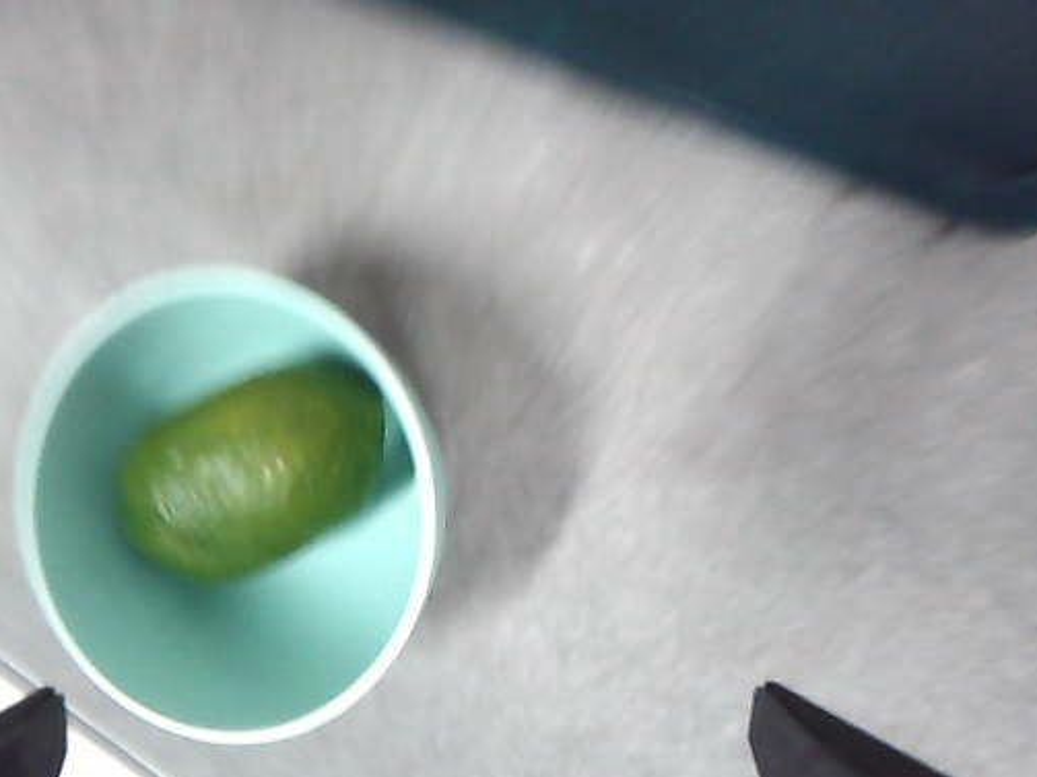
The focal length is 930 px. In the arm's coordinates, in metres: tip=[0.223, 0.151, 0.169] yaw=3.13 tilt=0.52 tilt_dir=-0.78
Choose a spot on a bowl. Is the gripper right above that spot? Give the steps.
Bowl: pixel (227, 683)
Where the gripper would land: (609, 591)
Error right in the picture ≈ -0.097 m
Error up in the picture ≈ -0.026 m
Picture right, in the arm's axes = (cos(yaw), sin(yaw)) = (cos(3.13), sin(3.13)) = (-1.000, 0.012)
Picture up, in the arm's axes = (-sin(yaw), cos(yaw)) = (-0.012, -1.000)
Move = error right · picture right + error up · picture up = -0.097 · (-1.000, 0.012) + (-0.026) · (-0.012, -1.000) = (0.097, 0.025) m
Target = tip + move = (0.223, 0.151) + (0.097, 0.025) = (0.320, 0.176) m
Distance to move = √(0.097² + 0.025²) = 0.100 m
Lined up (within 0.02 m)? 0.100 ≥ 0.02, so no
